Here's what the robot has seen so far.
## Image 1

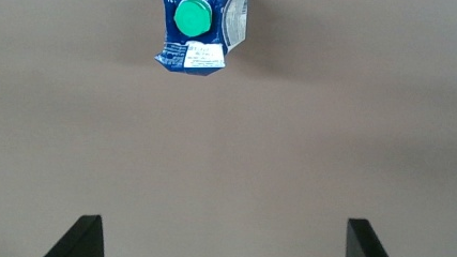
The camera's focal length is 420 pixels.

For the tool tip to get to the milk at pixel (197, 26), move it 38 millimetres left, 81 millimetres up and 206 millimetres forward.
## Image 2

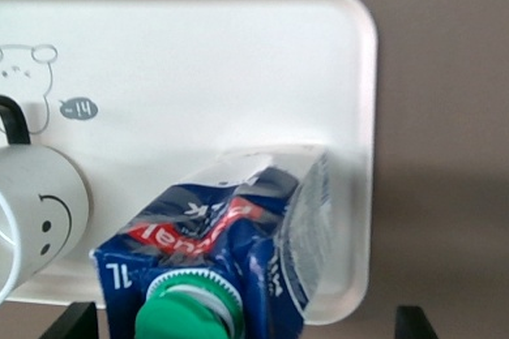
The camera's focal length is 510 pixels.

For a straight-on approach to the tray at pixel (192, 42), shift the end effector 48 millimetres left and 100 millimetres up.
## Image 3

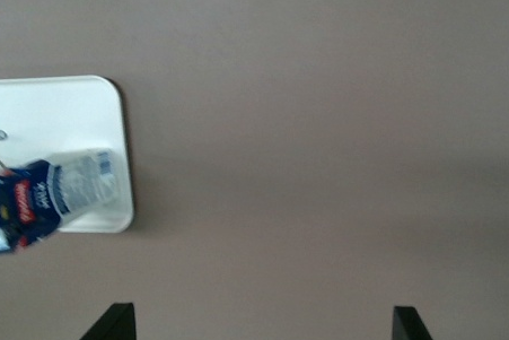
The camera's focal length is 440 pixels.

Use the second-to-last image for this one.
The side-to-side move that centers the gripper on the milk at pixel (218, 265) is 9 millimetres left.
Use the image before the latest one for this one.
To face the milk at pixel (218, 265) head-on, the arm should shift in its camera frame up.
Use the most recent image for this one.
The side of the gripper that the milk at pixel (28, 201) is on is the left.
